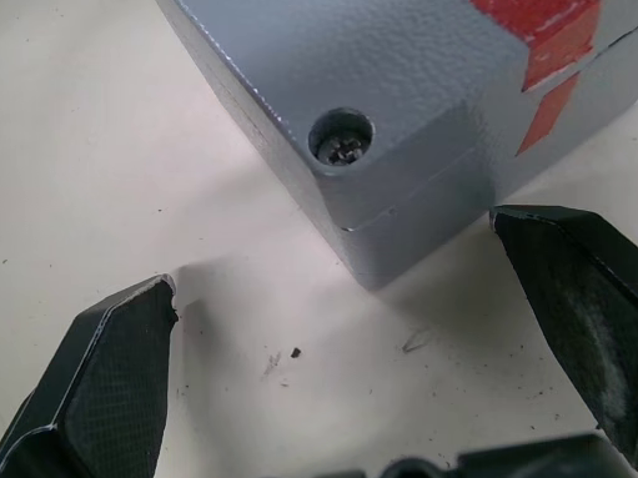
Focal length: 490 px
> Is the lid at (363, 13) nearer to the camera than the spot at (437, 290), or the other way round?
The lid at (363, 13)
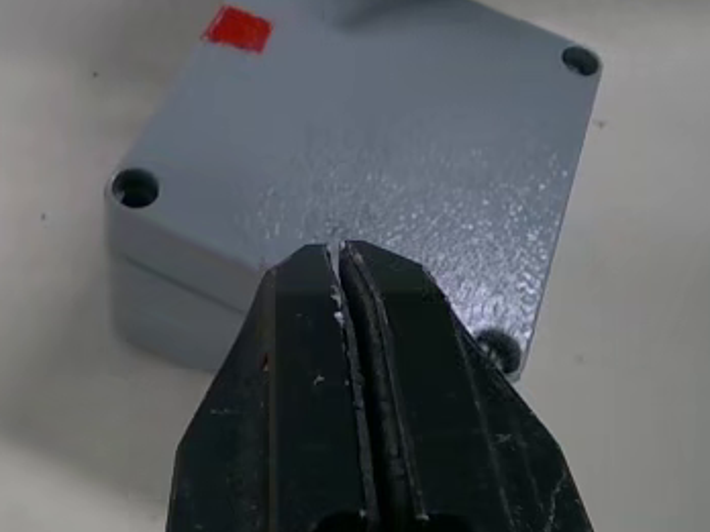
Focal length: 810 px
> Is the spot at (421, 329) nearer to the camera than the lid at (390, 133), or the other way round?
The spot at (421, 329)
